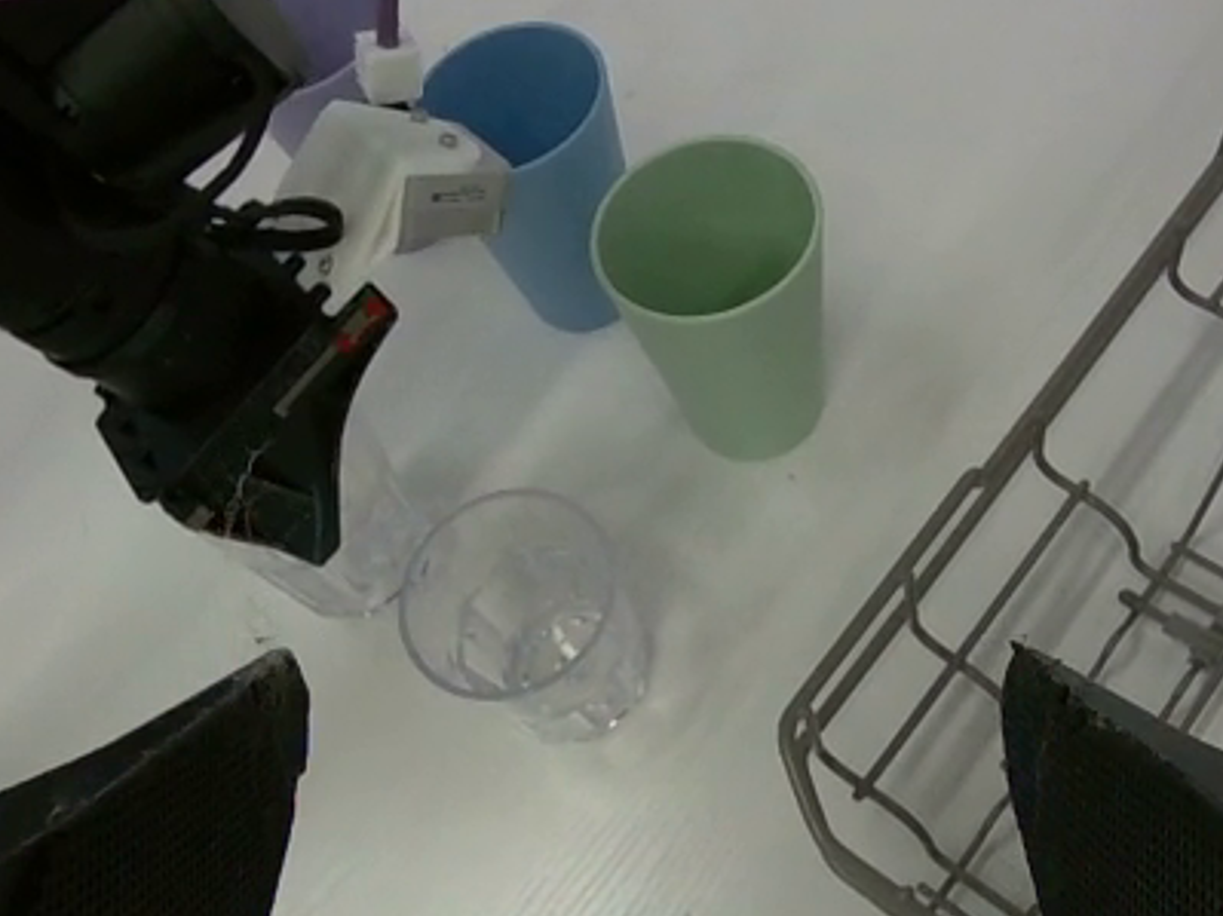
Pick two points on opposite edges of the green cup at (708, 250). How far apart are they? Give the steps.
Actual span ≈ 12.7 cm
Edges: (708, 139), (708, 442)
Span in the image = 442 - 139 = 303 px
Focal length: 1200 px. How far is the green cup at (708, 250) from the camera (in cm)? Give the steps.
Depth = focal length * actual span / span in the image = 1200 * 12.7 / 303 = 50.3 cm
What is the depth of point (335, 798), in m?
0.510
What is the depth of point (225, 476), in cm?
38.2
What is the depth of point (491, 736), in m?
0.506
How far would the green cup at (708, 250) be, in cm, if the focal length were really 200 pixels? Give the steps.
Depth = focal length * actual span / span in the image = 200 * 12.7 / 303 = 8.4 cm
